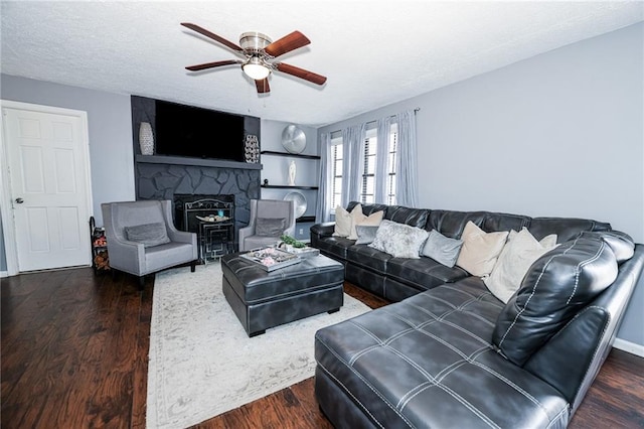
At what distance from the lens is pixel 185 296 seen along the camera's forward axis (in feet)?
9.32

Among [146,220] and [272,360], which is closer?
[272,360]

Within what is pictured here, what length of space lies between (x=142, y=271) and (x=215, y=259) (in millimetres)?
1332

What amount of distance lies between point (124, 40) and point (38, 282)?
2917mm

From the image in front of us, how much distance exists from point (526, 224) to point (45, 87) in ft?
18.6

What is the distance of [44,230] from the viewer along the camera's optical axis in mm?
3553

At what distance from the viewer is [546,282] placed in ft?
3.32

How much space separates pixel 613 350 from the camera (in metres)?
2.08

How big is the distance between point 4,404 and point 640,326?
4.14 meters

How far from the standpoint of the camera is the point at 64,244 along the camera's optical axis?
3.68 metres

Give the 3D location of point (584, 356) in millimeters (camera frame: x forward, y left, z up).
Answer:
(964, -939, -510)

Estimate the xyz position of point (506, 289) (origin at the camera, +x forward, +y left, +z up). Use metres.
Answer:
(1.82, -1.25, -0.51)

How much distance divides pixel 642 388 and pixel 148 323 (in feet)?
11.5

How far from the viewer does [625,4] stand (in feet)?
6.00

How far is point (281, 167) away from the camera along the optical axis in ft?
17.9

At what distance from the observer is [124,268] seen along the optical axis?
10.2ft

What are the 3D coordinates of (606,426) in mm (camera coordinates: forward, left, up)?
(1370, -1446, -1078)

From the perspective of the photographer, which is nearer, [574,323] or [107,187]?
[574,323]

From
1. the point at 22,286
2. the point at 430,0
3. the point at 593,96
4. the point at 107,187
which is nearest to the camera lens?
the point at 430,0

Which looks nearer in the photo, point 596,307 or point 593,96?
point 596,307

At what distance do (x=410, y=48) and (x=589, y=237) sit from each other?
2.03 m

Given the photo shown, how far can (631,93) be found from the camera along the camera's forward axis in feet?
6.73

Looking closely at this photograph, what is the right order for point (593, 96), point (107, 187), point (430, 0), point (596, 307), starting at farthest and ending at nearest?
point (107, 187), point (593, 96), point (430, 0), point (596, 307)
